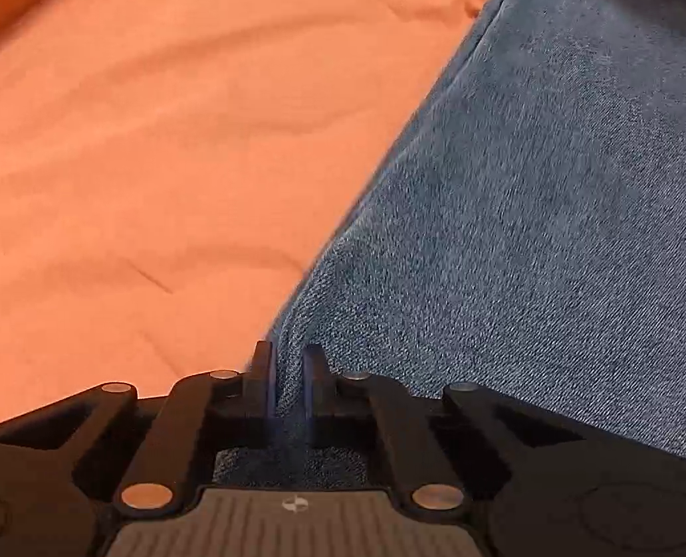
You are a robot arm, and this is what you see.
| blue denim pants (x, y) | (592, 201) |
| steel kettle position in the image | not in frame |
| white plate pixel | no white plate in view |
